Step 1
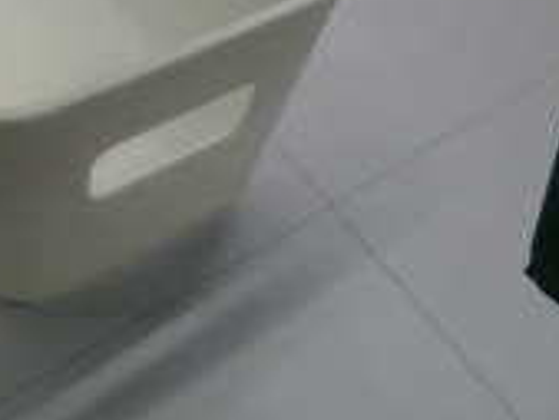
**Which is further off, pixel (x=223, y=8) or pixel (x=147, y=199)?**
pixel (x=223, y=8)

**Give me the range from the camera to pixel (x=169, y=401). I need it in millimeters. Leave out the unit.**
185

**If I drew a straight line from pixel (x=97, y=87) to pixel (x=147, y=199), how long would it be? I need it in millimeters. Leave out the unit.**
57

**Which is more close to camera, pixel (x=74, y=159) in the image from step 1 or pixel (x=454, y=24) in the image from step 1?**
pixel (x=74, y=159) in the image from step 1

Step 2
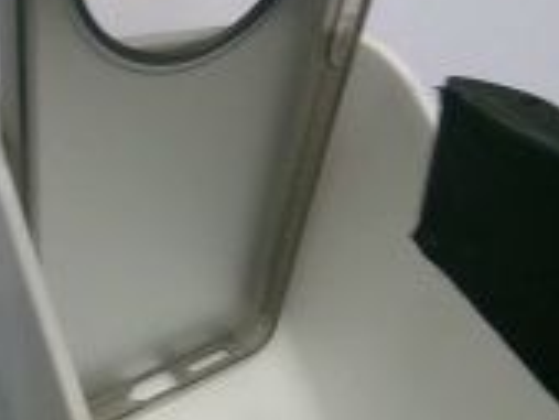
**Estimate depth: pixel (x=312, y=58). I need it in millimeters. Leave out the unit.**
162

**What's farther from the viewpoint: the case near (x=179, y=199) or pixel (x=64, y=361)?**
case near (x=179, y=199)

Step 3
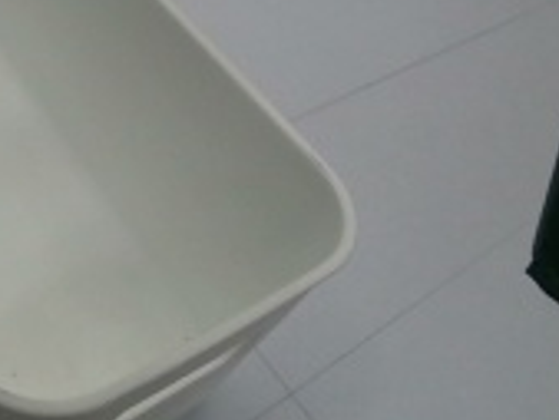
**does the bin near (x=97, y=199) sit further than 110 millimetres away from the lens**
Yes.

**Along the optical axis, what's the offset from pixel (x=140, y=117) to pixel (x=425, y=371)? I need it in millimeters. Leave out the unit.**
48

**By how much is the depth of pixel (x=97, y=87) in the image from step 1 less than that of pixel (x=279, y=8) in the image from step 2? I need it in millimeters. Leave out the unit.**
37

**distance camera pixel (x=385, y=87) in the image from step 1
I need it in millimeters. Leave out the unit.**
257

